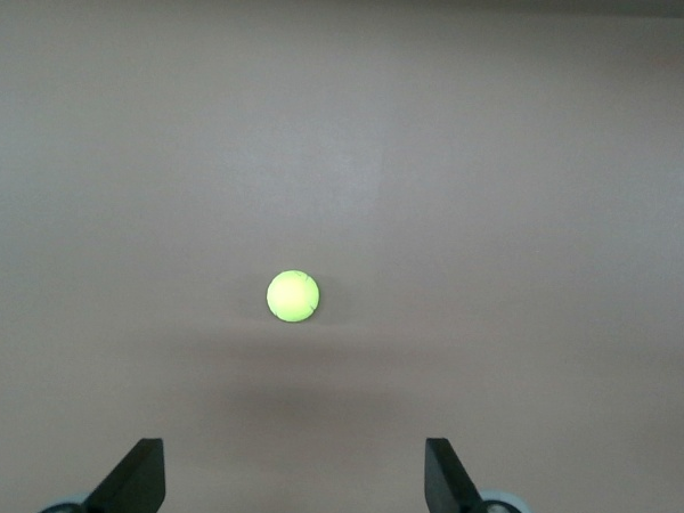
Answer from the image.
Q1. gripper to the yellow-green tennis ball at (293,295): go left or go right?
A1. left

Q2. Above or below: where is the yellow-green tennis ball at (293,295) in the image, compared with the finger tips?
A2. above

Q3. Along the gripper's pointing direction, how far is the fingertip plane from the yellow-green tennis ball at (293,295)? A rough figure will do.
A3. 39 cm

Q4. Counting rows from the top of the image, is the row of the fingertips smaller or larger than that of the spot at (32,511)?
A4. smaller

